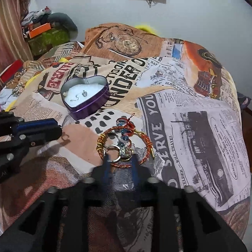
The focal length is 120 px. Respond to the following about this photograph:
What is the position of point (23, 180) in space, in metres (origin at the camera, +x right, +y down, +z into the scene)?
(-0.125, 0.068, 0.094)

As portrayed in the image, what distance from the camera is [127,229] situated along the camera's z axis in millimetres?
80

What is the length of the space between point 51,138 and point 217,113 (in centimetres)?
30.9

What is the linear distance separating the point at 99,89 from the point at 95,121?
87mm

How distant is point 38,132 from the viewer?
10.2 centimetres

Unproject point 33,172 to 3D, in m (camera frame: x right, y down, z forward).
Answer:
(-0.110, 0.057, 0.104)

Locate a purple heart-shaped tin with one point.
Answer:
[91,110]

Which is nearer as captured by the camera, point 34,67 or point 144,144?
point 144,144

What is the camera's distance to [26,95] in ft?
0.88

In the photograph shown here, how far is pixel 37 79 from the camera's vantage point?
28.5 centimetres

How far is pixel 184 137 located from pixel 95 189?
151 mm

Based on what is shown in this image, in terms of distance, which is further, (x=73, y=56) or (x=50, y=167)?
(x=73, y=56)

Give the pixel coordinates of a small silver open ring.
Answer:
(62,128)

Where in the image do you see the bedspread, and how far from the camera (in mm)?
(190, 108), 199 mm

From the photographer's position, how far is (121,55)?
453mm

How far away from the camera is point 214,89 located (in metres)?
0.34

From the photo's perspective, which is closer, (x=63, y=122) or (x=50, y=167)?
(x=50, y=167)

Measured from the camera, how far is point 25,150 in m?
0.08

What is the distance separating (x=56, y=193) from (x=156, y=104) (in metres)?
0.18

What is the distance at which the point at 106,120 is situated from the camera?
0.541ft
